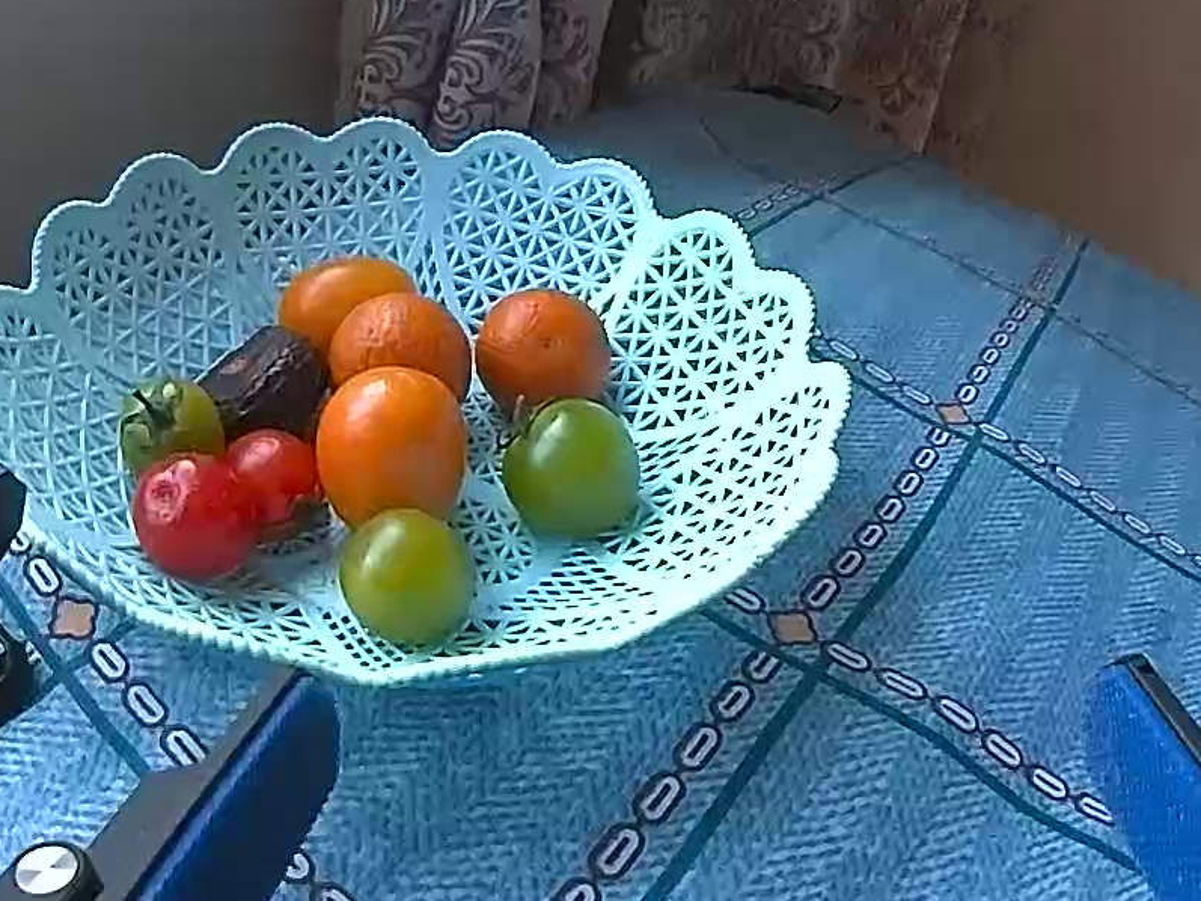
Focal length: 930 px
Tell me if the green tomato at (564, 467) would slide into a 55 millimetres opening without touching the sides.
Answer: Yes.
Not the pixel distance, the real one: how far is the pale turquoise lattice basket at (154, 277) from the dark wrinkled fruit at (270, 386) (mm)? No need to be exact. Spell it out.
Answer: Sixty-three millimetres.
Work out how far the pale turquoise lattice basket is from the camera's viewpoint. I need it in mm. No need to be exact. Spell it out.
Answer: Two hundred thirty-five millimetres.
